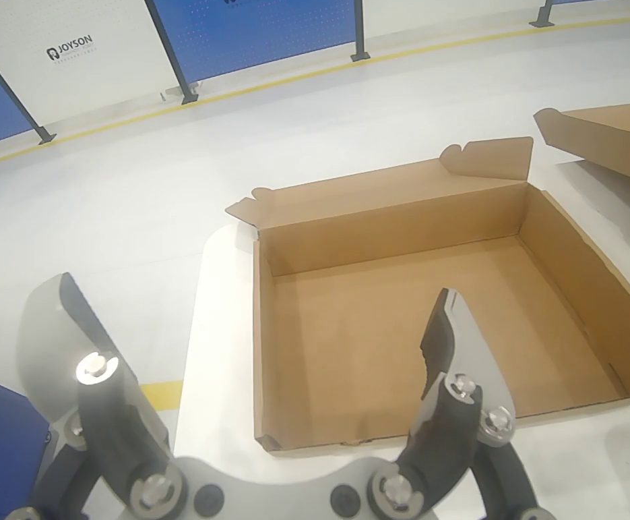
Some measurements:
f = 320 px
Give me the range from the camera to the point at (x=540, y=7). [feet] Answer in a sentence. The point at (x=540, y=7) sits about 9.0 feet away.
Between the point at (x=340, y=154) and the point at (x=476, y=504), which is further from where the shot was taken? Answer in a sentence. The point at (x=340, y=154) is deeper.
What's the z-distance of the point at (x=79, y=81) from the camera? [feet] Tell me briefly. 8.8 feet, roughly.
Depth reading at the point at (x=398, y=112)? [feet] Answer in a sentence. The depth is 7.0 feet.
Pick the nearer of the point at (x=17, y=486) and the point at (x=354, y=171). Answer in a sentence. The closer one is the point at (x=17, y=486).
